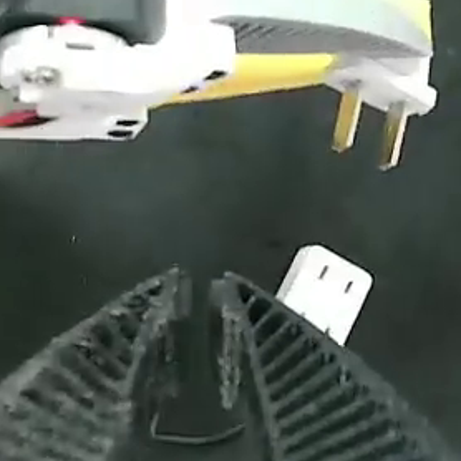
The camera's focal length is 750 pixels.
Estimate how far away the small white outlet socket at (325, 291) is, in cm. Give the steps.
Physical size ≈ 3.6 cm
Endpoints: (288, 270), (361, 312)
Size in the image = √((361 − 288)² + (312 − 270)²) = 84 px
Depth = focal length × physical size / size in the image = 750 × 3.6 / 84 = 32.1 cm
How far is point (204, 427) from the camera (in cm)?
30.1
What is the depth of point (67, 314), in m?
0.303
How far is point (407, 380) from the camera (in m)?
0.315
